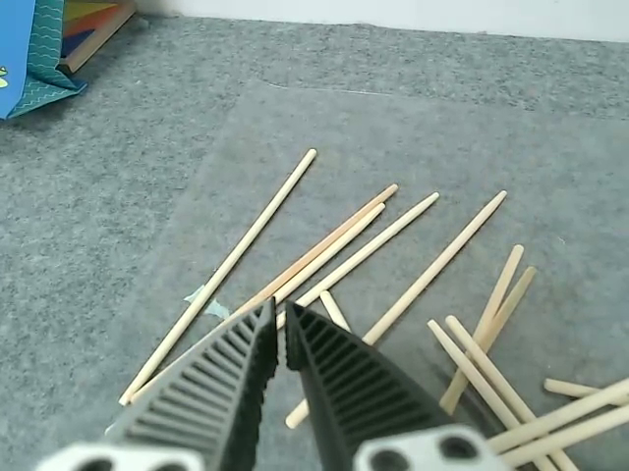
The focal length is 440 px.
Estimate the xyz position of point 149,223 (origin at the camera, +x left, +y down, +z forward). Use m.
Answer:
(0.102, -0.008, 0.277)

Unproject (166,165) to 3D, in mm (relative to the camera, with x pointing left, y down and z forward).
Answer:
(102, -49, 308)

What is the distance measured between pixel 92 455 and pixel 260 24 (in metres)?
0.420

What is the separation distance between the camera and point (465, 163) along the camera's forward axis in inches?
11.52

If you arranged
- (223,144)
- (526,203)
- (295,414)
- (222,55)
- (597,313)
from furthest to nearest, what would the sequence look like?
(222,55) → (223,144) → (526,203) → (597,313) → (295,414)

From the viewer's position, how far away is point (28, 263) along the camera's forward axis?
263 millimetres

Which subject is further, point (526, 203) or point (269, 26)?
point (269, 26)

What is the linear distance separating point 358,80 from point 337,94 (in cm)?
2.4

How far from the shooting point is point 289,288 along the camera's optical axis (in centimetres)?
23.9

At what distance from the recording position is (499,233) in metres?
0.257

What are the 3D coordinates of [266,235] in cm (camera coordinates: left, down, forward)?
(2.8, 0.0, 26.6)

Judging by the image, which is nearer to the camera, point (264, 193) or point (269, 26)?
point (264, 193)

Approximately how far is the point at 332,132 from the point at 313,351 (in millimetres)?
234

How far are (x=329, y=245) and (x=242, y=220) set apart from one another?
0.059 metres

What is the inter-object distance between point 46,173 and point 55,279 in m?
0.096

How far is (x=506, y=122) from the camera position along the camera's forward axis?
31.5 centimetres

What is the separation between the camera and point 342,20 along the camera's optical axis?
0.407 m

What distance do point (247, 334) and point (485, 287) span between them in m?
0.164

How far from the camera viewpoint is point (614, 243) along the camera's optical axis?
0.817 ft

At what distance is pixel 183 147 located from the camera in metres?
0.318

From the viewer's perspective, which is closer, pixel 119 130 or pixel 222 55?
pixel 119 130

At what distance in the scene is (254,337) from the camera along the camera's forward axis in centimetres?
11.2

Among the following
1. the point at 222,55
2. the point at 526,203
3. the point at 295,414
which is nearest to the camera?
the point at 295,414
